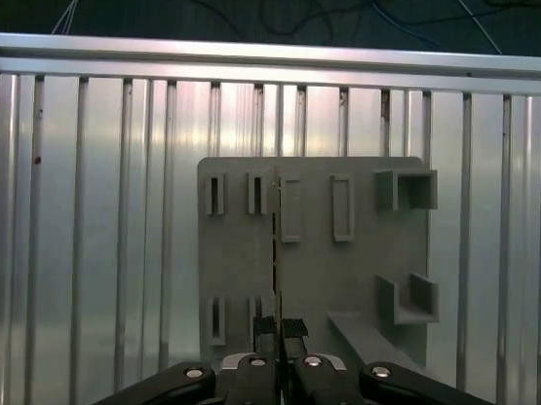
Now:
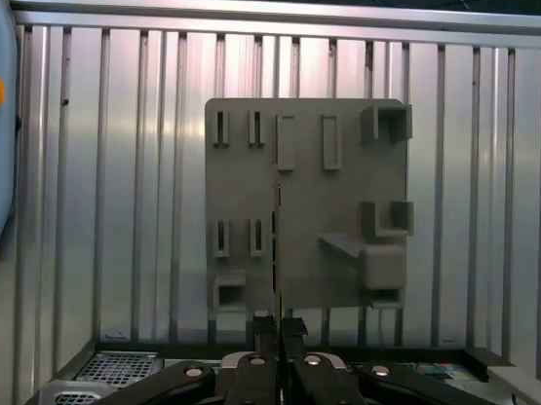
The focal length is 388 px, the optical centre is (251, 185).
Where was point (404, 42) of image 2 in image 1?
[424, 90]
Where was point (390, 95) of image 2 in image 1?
[409, 151]
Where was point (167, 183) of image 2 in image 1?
[154, 253]
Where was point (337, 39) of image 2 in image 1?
[349, 87]
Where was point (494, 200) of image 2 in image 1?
[527, 269]
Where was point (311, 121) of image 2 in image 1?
[319, 183]
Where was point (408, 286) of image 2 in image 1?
[429, 368]
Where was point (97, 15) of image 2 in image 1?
[74, 60]
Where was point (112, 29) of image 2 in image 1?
[91, 77]
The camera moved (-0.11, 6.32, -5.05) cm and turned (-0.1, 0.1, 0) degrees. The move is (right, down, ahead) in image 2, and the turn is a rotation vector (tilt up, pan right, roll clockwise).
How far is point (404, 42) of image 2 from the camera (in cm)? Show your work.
Match in image 1: (424, 90)
Lens distortion: small
Without the rotation = (424, 90) rotated by (0.1, -0.1, 0) degrees = (423, 89)
Shift in y = 89 − 42 = 47 px
Pixels from centre = 89 − 185 = -96 px
Depth = (focal length × move down − pixels from centre × move ahead) ÷ shift = (388 × 6.32 − (-96) × (-5.05)) ÷ 47 = (2452.16 − 484.8) ÷ 47 = 1967.36 ÷ 47 = 41.9 cm
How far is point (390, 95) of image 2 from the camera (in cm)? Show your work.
Match in image 1: (409, 151)
Lens distortion: small
Without the rotation = (409, 151) rotated by (0.1, -0.1, 0) degrees = (408, 150)
Shift in y = 150 − 95 = 55 px
Pixels from centre = 150 − 185 = -35 px
Depth = (focal length × move down − pixels from centre × move ahead) ÷ shift = (388 × 6.32 − (-35) × (-5.05)) ÷ 55 = (2452.16 − 176.75) ÷ 55 = 2275.41 ÷ 55 = 41.4 cm
